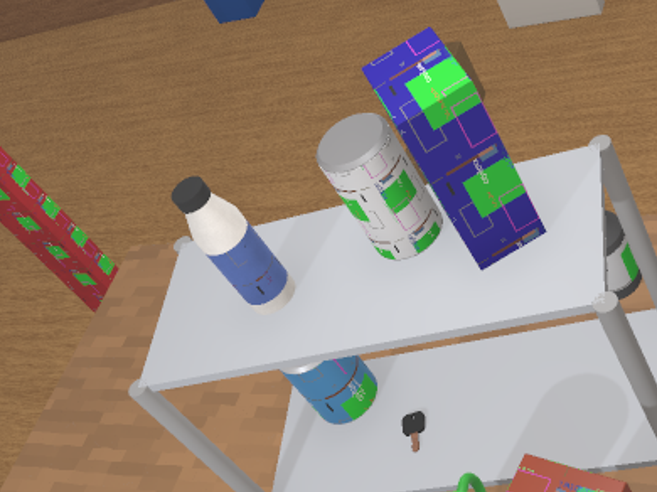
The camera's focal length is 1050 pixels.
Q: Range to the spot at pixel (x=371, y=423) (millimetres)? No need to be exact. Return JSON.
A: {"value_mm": 1132}
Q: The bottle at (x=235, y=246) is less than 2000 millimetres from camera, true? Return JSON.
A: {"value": true}
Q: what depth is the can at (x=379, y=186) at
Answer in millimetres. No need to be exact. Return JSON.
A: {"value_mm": 849}
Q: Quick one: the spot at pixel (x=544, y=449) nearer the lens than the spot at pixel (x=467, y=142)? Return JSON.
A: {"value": false}
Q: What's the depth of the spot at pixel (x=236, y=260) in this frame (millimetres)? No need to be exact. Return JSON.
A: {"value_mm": 901}
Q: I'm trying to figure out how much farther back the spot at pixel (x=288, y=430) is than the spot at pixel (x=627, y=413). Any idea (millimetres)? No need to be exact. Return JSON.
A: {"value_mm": 191}
